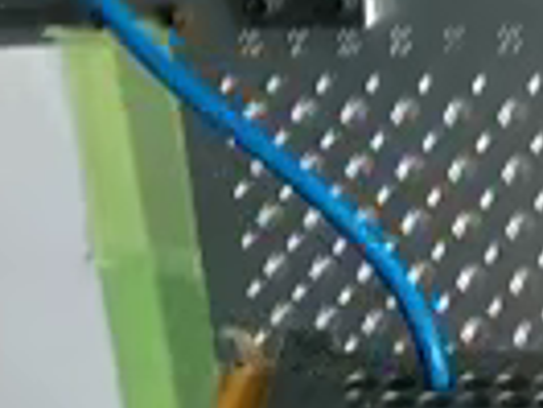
| straight-line distance the surface at (x=10, y=364) to the surface at (x=18, y=216) | 72 millimetres |
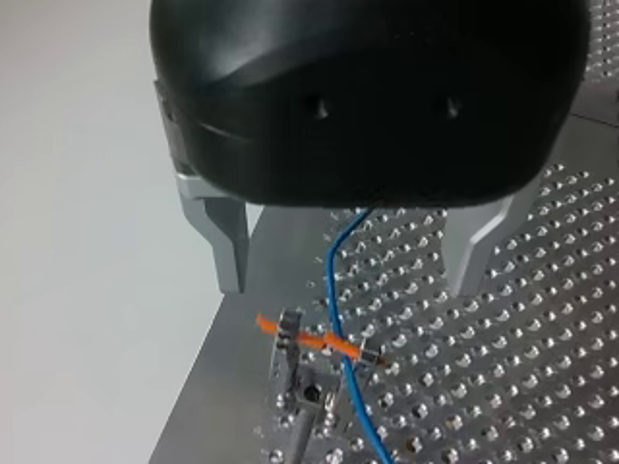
| straight-line distance the surface at (x=171, y=441) to the surface at (x=128, y=412) | 29 millimetres |
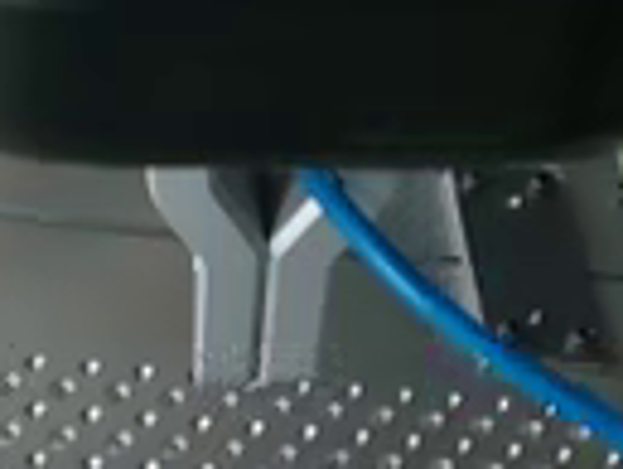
| straight-line distance the surface at (x=577, y=437) to the surface at (x=41, y=292) | 211 millimetres |
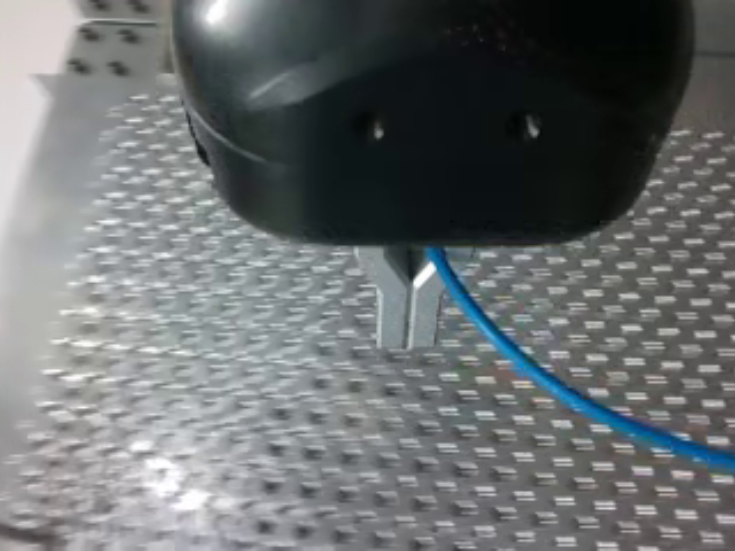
| straight-line distance the surface at (x=359, y=487) to the surface at (x=97, y=177) | 265 millimetres |
